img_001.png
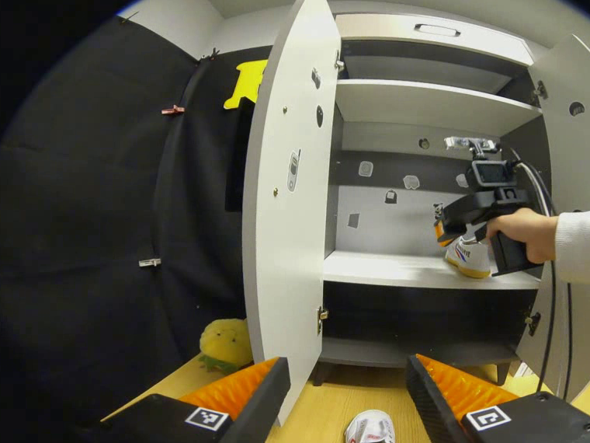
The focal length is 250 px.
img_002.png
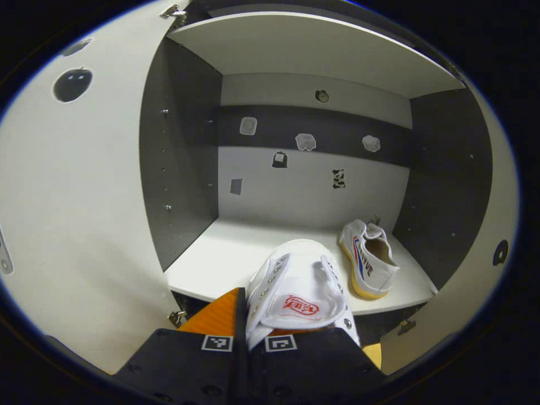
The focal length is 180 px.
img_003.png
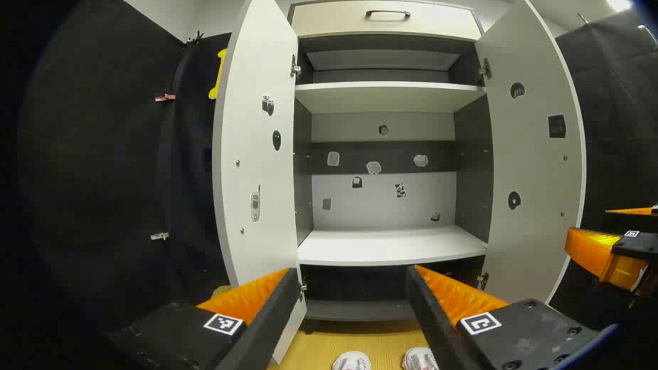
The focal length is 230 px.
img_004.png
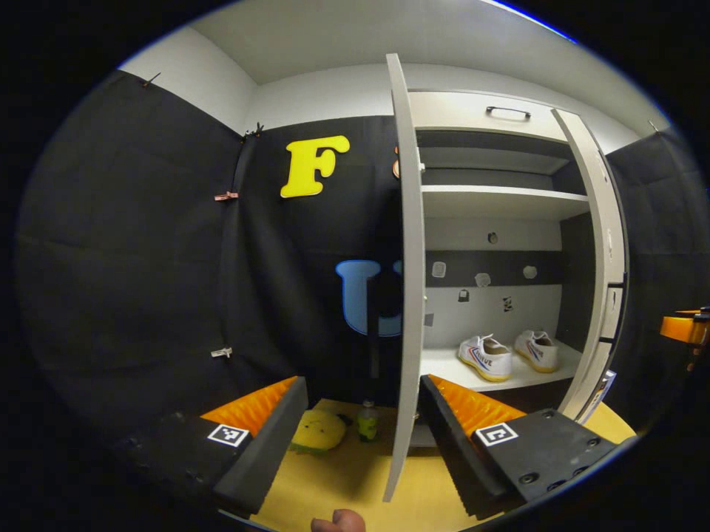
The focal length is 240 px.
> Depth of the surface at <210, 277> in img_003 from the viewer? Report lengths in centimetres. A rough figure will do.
95
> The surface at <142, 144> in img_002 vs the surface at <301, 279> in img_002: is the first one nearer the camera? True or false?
false
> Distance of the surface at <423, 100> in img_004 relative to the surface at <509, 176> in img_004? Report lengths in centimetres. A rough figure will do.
40
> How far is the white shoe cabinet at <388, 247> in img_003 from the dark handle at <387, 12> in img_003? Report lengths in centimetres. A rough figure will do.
70
